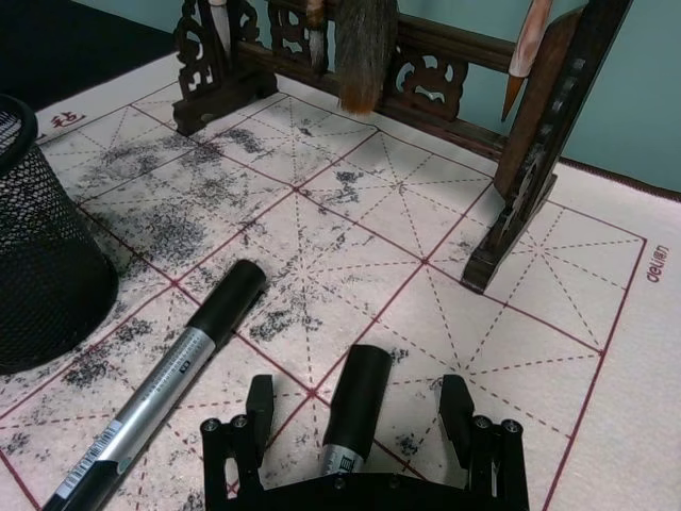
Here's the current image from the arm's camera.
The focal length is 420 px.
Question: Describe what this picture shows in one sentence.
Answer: A robot gripper is positioned around a marker on an ink-stained calligraphy practice mat, with another marker, a black mesh cup and a dark wooden rack of hanging brushes nearby.

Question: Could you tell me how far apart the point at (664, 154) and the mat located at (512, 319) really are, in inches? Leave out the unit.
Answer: 7.0

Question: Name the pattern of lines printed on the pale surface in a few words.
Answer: Red grid with dashed guide lines

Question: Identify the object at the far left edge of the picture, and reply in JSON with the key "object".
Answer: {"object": "black mesh cup"}

